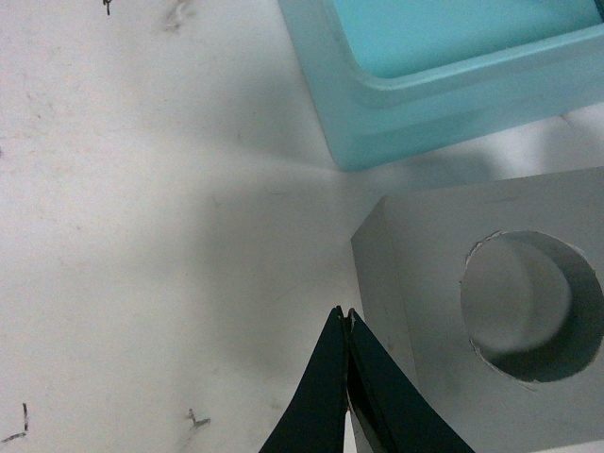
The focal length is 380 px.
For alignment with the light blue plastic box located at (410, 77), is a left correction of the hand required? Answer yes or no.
No.

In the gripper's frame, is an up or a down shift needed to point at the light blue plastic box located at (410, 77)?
For pointing at the light blue plastic box located at (410, 77), the required vertical shift in the gripper frame is up.

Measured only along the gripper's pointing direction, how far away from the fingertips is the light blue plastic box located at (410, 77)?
The forward distance from the fingertips along the gripper's axis to the light blue plastic box located at (410, 77) is 5.1 cm.

